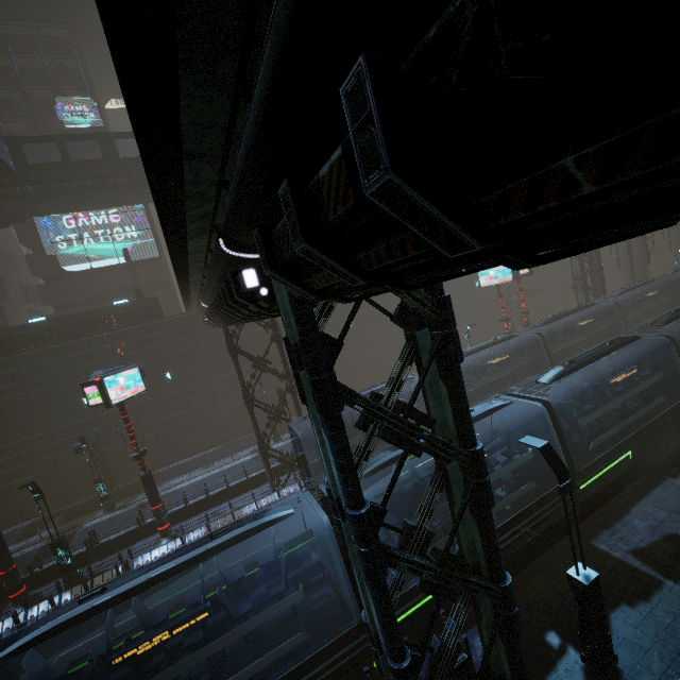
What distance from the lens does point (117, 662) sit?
6.64 m

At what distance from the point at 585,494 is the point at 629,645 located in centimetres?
449

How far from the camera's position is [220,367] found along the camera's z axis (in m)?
30.4

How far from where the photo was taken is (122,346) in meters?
27.3

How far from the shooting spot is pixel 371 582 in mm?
5723

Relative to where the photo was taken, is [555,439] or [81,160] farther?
[81,160]

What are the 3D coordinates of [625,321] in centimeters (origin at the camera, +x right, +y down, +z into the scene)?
(2061, -134, 2456)

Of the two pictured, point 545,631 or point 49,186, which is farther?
point 49,186

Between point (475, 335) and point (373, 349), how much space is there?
1465 cm

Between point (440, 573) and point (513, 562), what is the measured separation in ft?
21.1

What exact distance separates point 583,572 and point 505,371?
13178 mm

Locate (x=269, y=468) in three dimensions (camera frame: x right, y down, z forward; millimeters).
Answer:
(-3919, 7102, 18859)

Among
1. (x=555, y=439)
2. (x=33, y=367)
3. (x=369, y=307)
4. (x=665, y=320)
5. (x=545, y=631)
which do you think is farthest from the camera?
(x=369, y=307)

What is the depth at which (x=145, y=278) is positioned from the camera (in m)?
37.1

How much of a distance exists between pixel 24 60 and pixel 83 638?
49.4 metres

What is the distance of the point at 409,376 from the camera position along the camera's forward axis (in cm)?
1844

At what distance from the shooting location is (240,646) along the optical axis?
31.2ft

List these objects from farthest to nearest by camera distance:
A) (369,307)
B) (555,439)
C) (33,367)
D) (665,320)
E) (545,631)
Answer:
(369,307)
(33,367)
(665,320)
(555,439)
(545,631)

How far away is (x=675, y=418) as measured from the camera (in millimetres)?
14477

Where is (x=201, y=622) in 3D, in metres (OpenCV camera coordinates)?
(-3.25, 6.61, 7.97)

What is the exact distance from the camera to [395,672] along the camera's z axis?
5.95 m

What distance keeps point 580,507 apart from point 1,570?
2436 cm
